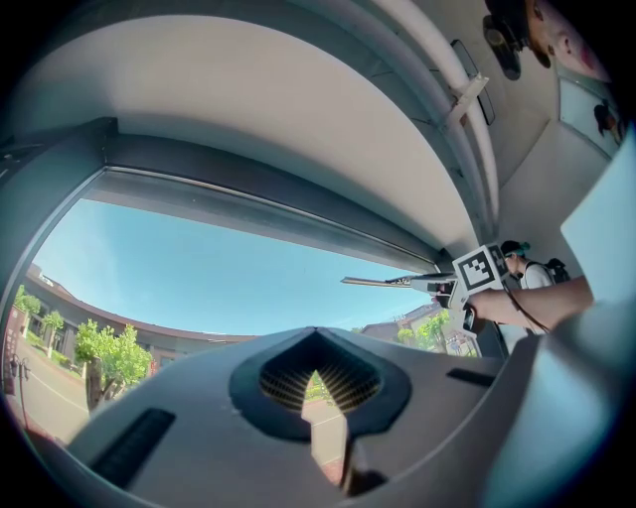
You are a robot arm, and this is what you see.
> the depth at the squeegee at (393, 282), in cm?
34.8 cm
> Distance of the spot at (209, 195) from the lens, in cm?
32.0 cm
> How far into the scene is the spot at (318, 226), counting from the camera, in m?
0.473 m
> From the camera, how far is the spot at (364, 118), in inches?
10.9 in
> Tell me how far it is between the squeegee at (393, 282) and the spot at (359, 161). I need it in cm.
34.2 cm
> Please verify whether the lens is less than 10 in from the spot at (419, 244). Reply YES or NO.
NO
